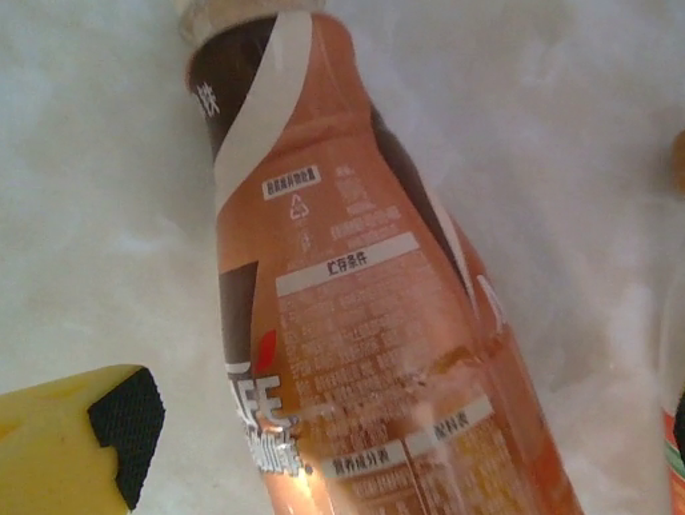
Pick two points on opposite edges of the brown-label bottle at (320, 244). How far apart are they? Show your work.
Actual size ≈ 4.4 cm
Opposite edges: (219, 284), (436, 199)
Size in the image = √((436 − 219)² + (284 − 199)²) = 233 px
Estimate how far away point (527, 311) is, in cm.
14.9
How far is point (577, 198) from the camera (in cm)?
15.2
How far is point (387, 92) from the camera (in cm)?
14.4
